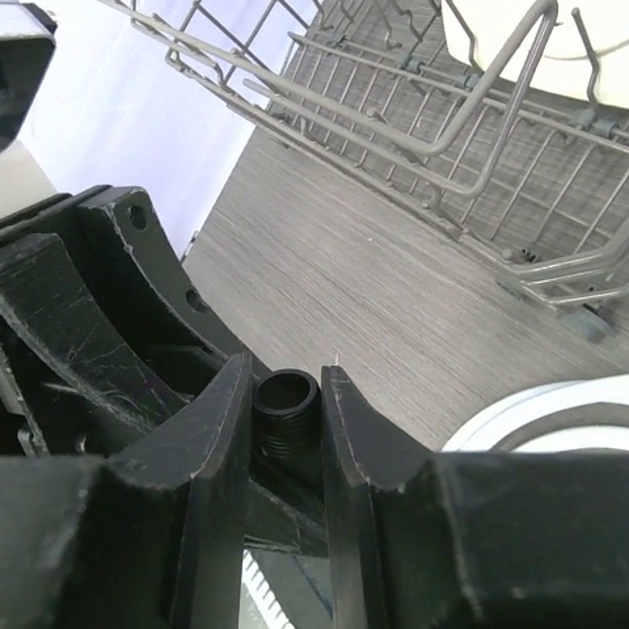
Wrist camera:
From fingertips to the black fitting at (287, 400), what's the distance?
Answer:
9 mm
